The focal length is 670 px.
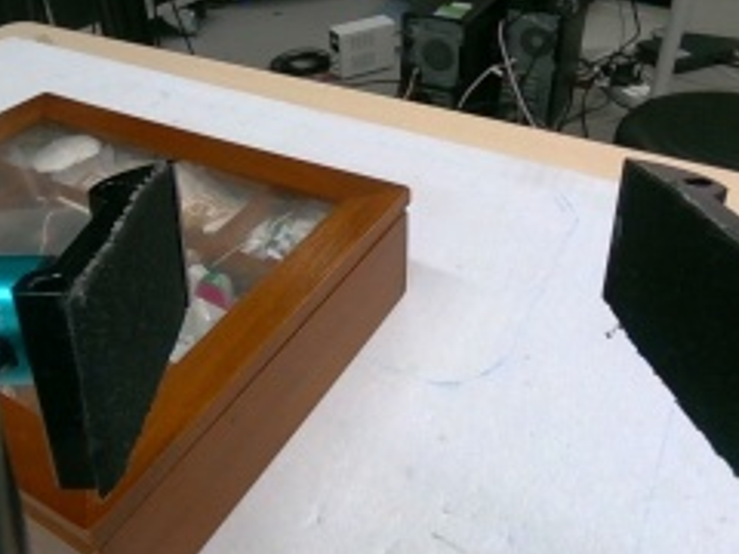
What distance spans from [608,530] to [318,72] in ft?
6.897

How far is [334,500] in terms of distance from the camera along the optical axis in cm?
25.8

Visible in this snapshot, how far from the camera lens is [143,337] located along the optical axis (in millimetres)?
96

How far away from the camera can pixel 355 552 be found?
242mm

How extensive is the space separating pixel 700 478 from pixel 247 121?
0.375 meters

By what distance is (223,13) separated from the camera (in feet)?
8.730

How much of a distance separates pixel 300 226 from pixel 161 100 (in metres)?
0.292

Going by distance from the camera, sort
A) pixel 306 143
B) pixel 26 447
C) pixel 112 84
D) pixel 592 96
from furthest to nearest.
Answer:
pixel 592 96 → pixel 112 84 → pixel 306 143 → pixel 26 447

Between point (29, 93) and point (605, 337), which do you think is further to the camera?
point (29, 93)

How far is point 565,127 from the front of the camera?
74.00 inches

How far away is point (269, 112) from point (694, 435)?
366 millimetres

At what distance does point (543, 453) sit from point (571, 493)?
0.062 ft

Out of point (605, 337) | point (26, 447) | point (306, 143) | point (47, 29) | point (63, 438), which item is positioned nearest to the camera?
point (63, 438)

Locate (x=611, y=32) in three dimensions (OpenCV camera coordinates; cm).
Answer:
(85.1, -86.5, 234.5)

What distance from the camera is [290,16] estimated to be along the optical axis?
2.620 metres

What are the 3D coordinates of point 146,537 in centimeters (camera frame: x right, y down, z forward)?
(-7.0, 8.1, 21.0)

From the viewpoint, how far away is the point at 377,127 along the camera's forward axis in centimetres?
48.5

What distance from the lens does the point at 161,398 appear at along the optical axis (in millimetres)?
220

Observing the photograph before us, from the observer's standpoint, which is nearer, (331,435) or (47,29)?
(331,435)

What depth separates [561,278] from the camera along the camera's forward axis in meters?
0.351

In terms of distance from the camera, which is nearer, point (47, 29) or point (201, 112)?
point (201, 112)

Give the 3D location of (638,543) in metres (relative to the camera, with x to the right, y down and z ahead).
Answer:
(0.094, 0.093, 0.243)

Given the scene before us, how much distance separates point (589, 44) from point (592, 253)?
215.3cm
